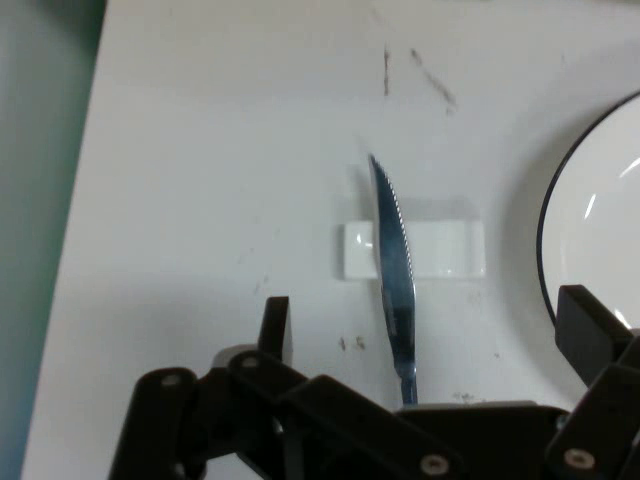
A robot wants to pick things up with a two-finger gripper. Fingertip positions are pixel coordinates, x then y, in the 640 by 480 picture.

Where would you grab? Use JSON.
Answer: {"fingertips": [[316, 244], [441, 309]]}

